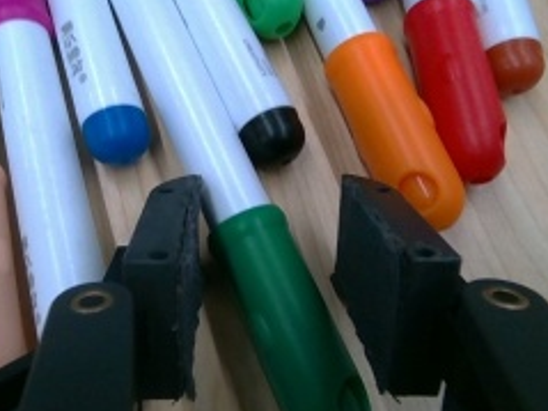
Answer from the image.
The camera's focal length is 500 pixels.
Operator: Would you say pixel [324, 24] or the dark-green-capped marker at [283, 308] is farther from the camera?
Robot: Pixel [324, 24]
Operator: Estimate depth: pixel [141, 113]. I need it in millimeters. Roughly is fine.
Robot: 110 millimeters
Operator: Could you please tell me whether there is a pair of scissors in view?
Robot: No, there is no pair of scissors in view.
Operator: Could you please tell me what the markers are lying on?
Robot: The markers are lying on a light wooden surface.
Operator: distance from the dark-green-capped marker at [283, 308] to pixel [503, 17]? I need it in millimeters. Roughly is fine.
Robot: 93 millimeters
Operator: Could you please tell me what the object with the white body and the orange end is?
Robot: It is a marker with an orange cap.
Operator: is pixel [232, 233] more distant from the lens than pixel [503, 17]
Return a boolean.
Robot: False
